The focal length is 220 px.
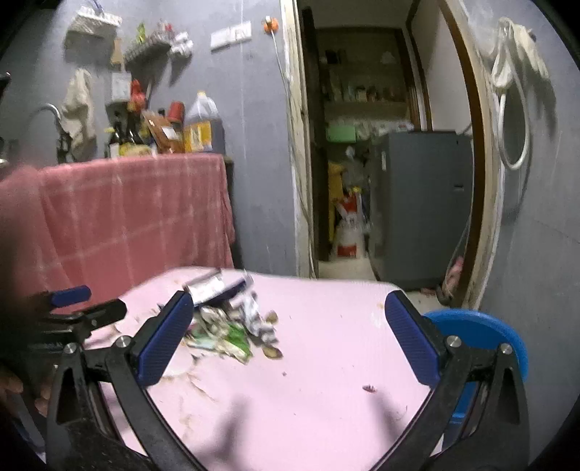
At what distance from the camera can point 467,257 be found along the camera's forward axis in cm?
69.5

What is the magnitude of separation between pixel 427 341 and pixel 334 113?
2.00m

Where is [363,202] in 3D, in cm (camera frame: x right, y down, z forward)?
(57.9, -20.5, 159.6)

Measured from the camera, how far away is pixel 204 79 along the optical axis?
0.67 m

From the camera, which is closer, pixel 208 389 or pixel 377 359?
pixel 208 389

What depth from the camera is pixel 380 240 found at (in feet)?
3.86

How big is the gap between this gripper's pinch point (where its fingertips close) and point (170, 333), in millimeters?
71

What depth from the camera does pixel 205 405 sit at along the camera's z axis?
0.445 ft

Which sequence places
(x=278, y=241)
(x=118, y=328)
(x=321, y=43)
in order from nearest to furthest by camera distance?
(x=118, y=328), (x=278, y=241), (x=321, y=43)

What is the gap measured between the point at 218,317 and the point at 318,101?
60.42 inches

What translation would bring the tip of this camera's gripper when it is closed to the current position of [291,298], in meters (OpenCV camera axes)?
(0.008, 0.066, 0.194)

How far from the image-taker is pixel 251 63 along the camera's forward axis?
2.012 feet

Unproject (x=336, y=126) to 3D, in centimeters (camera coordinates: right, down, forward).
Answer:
(41.1, -84.2, 164.7)

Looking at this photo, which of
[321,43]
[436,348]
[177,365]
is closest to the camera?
[436,348]

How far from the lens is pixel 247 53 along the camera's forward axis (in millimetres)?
602

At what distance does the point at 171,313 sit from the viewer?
0.278ft

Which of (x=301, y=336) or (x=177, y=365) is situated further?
(x=301, y=336)

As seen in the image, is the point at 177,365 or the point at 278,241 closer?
the point at 177,365

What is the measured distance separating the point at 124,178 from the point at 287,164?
1.611 ft

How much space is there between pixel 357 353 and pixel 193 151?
71.5cm

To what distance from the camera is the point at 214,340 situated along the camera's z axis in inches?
9.06

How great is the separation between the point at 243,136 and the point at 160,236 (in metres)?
0.44

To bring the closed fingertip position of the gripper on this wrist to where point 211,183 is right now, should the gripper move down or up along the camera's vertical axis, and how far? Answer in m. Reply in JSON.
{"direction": "up", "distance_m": 0.169}

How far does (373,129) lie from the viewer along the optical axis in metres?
1.65

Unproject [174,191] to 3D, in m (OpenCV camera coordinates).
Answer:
(-0.254, -0.087, 0.458)

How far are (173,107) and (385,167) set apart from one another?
3.264 ft

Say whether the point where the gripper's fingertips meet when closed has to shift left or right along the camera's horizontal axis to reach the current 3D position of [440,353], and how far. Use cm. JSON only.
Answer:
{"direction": "right", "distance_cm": 5.3}
